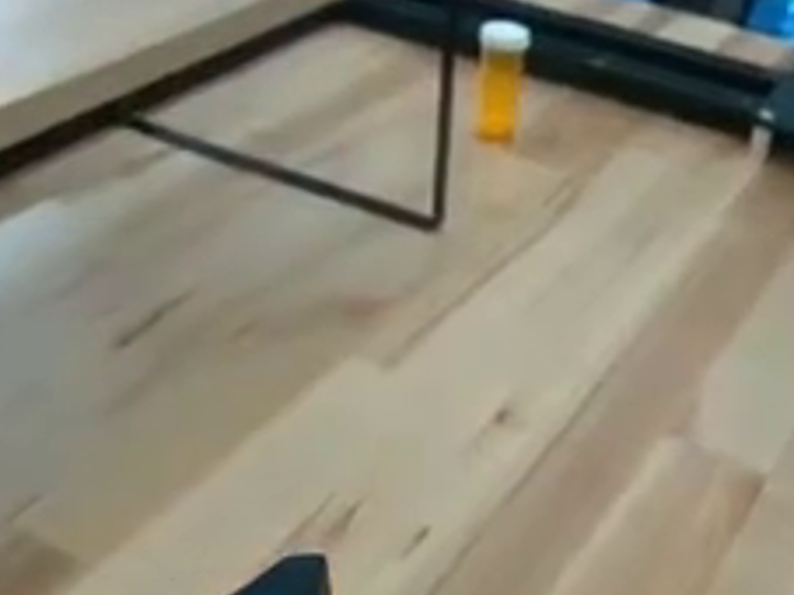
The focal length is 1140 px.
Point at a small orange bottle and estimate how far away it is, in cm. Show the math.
Position in the image: (505, 78)
Endpoints: (495, 143), (506, 21)
Size in the image = √((506 − 495)² + (143 − 21)²) = 122 px
Actual size ≈ 6.7 cm
Distance = focal length × actual size ÷ size in the image = 1140 × 6.7 ÷ 122 = 62.6 cm
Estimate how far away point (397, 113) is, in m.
0.668
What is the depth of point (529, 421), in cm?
45.1
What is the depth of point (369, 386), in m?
0.459
